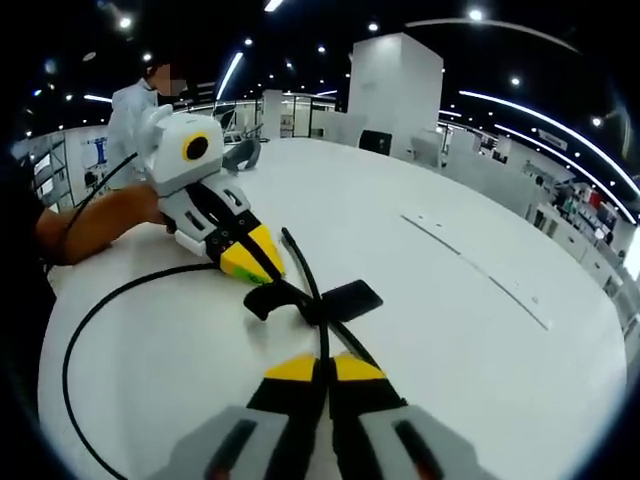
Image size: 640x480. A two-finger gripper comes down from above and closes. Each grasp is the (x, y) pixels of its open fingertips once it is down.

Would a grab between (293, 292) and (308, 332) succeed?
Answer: Yes

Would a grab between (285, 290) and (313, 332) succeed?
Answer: Yes

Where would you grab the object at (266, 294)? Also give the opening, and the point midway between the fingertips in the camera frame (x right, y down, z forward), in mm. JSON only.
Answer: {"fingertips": [[233, 329], [321, 291]], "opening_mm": 74, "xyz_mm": [-31, 40, 148]}

